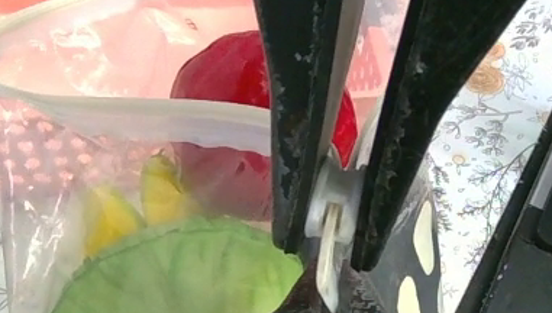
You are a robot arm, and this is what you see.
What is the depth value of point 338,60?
9.3 centimeters
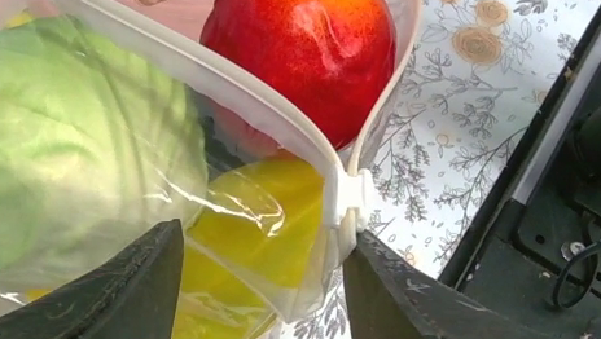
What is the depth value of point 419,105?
40.7 centimeters
